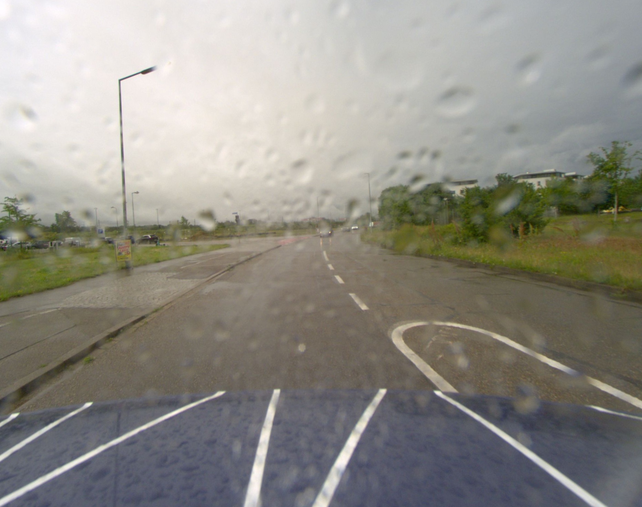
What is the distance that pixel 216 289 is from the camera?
8.85 metres

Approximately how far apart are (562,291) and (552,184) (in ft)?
167

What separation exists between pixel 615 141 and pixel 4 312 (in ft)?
102

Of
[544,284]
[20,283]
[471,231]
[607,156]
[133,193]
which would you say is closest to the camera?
[544,284]

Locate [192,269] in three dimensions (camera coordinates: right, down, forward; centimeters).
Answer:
(-546, 67, 1259)

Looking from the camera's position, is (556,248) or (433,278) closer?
(433,278)

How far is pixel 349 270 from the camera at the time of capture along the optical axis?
12.1 m

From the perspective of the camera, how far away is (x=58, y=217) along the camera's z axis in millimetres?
41784

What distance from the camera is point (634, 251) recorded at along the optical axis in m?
11.4

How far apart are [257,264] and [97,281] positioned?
6.85 metres

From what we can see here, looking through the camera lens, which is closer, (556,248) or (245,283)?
(245,283)

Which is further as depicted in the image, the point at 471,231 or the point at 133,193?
the point at 133,193

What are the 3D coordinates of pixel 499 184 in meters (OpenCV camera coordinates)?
(31.48, -12.63, 61.35)

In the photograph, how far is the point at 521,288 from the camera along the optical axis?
10.3 metres

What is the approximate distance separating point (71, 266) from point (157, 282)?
33.9 feet

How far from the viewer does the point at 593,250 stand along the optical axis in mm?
12185

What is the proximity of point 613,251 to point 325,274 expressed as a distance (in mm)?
9329

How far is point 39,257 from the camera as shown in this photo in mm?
22811

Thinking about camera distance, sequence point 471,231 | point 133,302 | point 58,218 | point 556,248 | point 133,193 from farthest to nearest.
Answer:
point 58,218, point 133,193, point 471,231, point 556,248, point 133,302

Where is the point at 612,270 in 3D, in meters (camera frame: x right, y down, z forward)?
(7.19, 0.37, 9.10)

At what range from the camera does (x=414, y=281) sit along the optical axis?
963cm

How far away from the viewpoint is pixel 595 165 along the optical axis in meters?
23.2

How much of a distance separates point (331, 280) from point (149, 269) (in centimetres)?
836
